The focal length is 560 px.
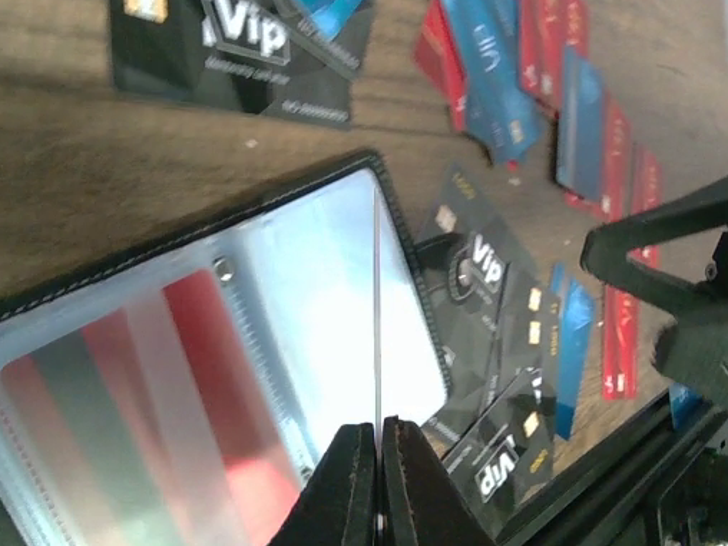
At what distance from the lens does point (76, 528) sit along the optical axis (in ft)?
0.42

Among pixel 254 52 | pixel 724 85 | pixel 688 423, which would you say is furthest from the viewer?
pixel 724 85

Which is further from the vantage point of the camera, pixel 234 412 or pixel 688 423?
pixel 688 423

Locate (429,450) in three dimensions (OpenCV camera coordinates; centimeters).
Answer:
(0.9, 2.5, 8.0)

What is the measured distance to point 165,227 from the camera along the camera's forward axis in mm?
154

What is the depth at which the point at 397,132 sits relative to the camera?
0.22 meters

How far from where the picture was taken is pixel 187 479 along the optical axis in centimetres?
14.7

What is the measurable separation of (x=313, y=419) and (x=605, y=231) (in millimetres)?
111

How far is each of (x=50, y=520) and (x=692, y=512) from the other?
0.43 m

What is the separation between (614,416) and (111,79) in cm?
33.5

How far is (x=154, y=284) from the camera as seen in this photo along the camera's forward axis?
14.2 cm

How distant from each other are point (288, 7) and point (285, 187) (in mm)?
60

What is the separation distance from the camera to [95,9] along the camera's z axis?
0.465ft

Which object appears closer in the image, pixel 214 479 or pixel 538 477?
pixel 214 479

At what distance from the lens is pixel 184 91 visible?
0.16 meters

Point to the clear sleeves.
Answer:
(270, 317)

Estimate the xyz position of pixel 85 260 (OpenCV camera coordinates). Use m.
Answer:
(-0.069, -0.003, 0.140)

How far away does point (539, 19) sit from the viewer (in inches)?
11.68
